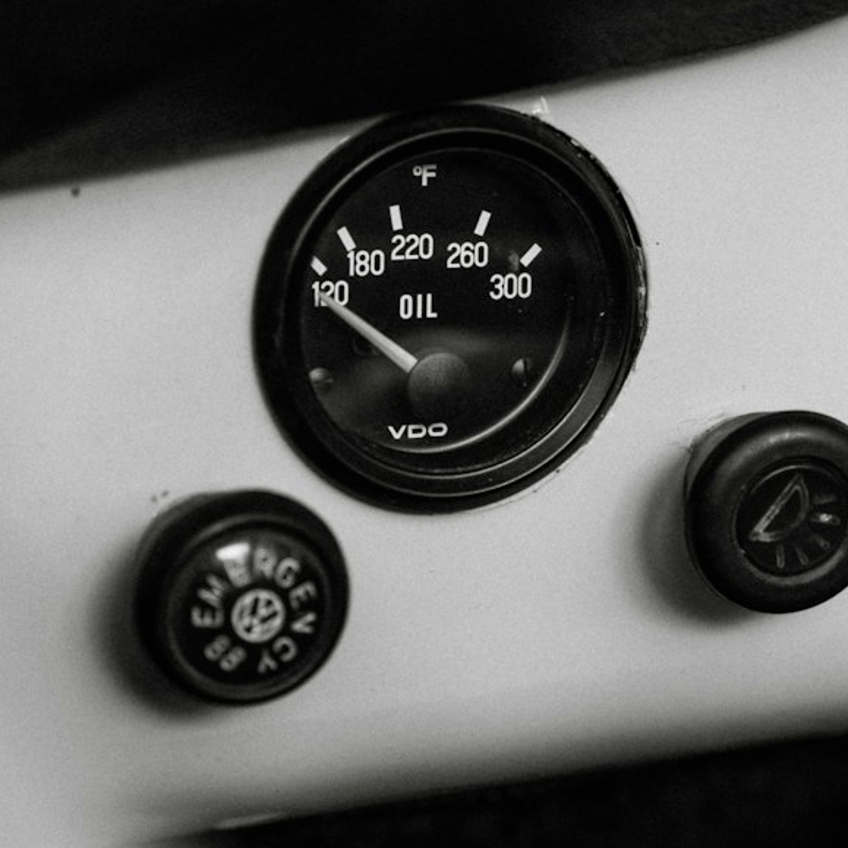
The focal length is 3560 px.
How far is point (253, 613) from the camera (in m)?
0.486
